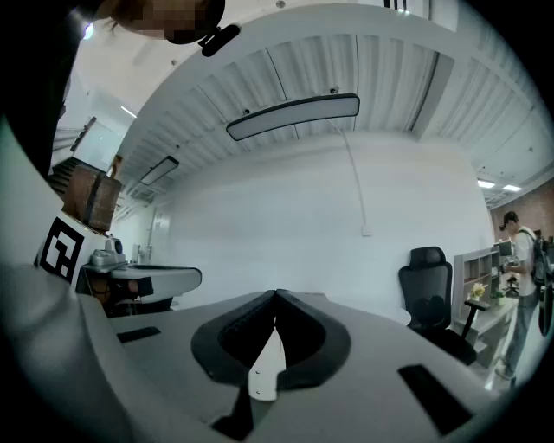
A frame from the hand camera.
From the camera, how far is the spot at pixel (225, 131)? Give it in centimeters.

Close to 134.2 centimeters.

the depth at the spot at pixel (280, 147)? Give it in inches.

I'd estimate 59.8 inches.

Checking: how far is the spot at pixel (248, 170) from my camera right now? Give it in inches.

Roughly 62.6 inches.

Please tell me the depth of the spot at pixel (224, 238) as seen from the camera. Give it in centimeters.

146.5 centimeters or so.

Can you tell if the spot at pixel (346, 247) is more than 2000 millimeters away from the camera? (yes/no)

no

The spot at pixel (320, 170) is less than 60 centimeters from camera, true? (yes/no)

no

